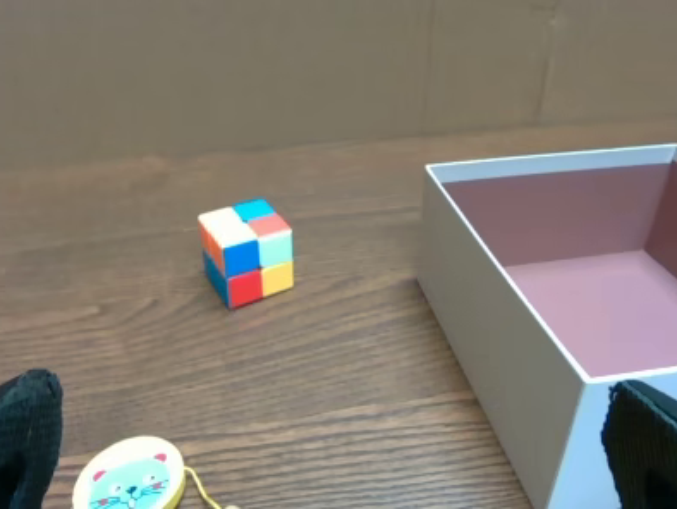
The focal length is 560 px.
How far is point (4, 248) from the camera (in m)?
0.44
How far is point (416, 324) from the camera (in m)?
0.37
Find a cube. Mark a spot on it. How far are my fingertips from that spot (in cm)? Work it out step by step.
Where the fingertips would meet: pixel (330, 399), depth ≈ 9.5 cm
Cube: pixel (244, 231), depth ≈ 37.1 cm
Forward = object depth - fingertip depth = 37.1 - 9.5 = 27.6 cm
Right of the fingertips ≈ -6.0 cm
Down from the fingertips ≈ -1.4 cm
Straight-line distance = sqrt(forward^2 + right^2 + down^2) = sqrt(27.6^2 + (-6.0)^2 + (-1.4)^2) = 28.3 cm
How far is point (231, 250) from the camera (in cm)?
35.7
